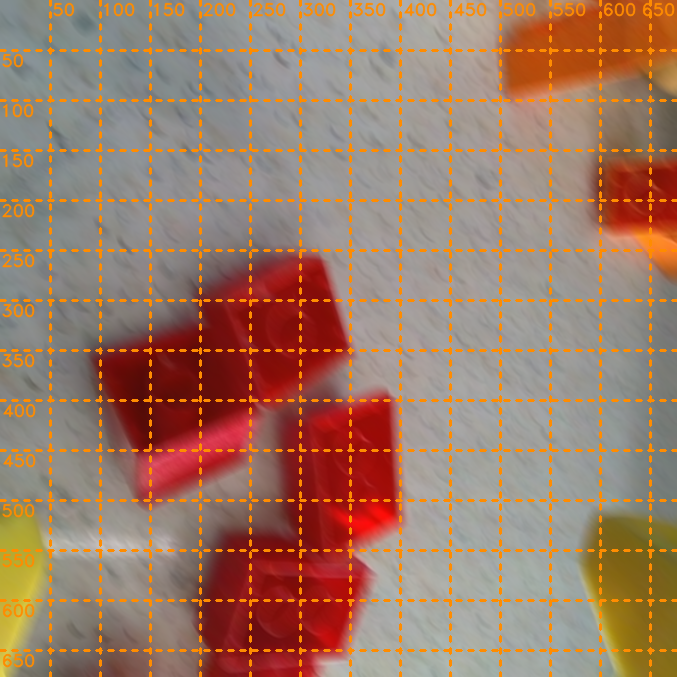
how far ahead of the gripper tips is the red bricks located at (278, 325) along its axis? 66 mm
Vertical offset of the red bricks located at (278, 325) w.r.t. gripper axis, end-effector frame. up: 9 mm
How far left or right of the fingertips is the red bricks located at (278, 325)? left: 10 mm
